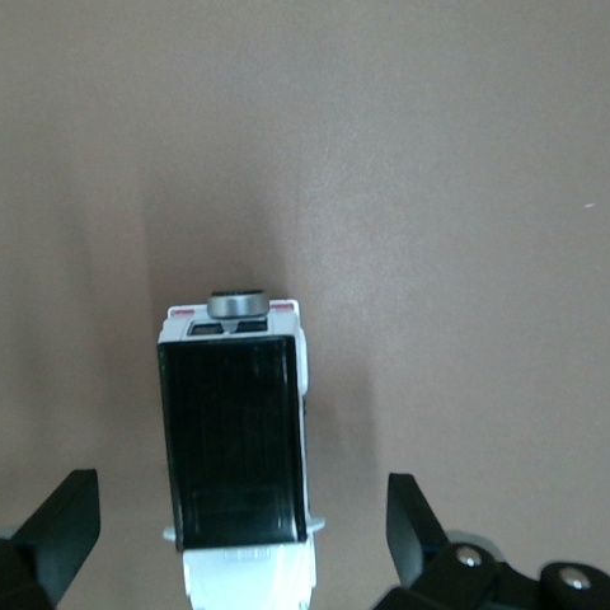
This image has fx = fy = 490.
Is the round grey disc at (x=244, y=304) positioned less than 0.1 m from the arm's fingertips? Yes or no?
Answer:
yes
